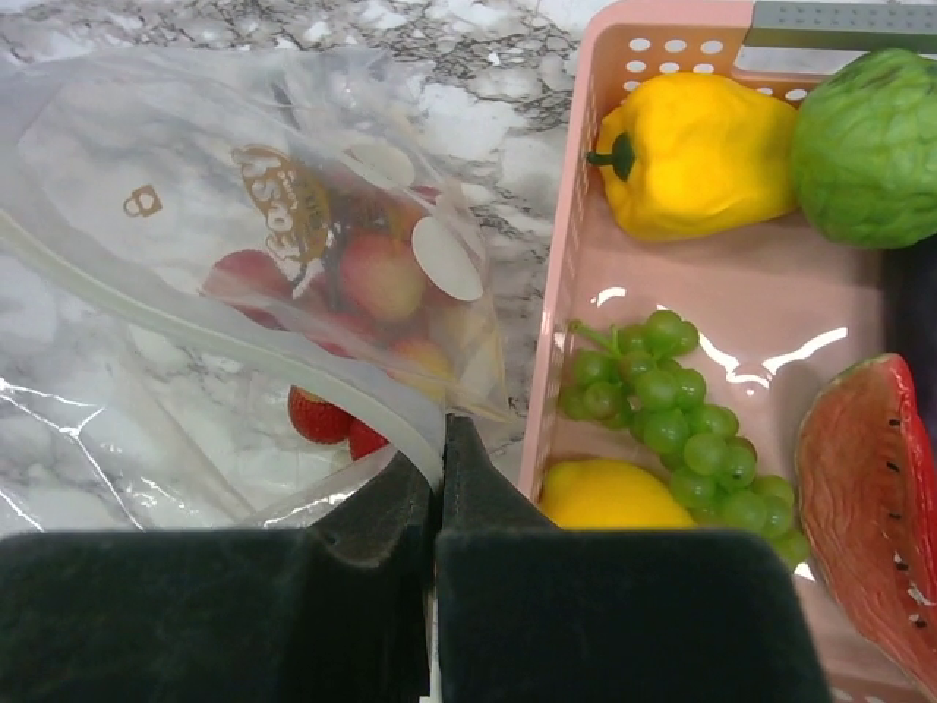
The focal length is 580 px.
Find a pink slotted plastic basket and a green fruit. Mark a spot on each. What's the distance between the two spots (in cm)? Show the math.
Pink slotted plastic basket: pixel (782, 303), depth ≈ 29.1 cm
Green fruit: pixel (864, 175), depth ≈ 20.4 cm
Offset across the image ≈ 4.2 cm
Depth offset = 29.1 - 20.4 = 8.7 cm
Straight-line distance = sqrt(offset across the image^2 + depth offset^2) = sqrt(4.2^2 + 8.7^2) = 9.7 cm
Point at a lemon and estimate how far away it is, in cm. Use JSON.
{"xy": [593, 494], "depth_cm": 24.8}
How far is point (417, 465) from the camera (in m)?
0.107
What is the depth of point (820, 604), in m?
0.283
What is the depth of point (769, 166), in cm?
24.7
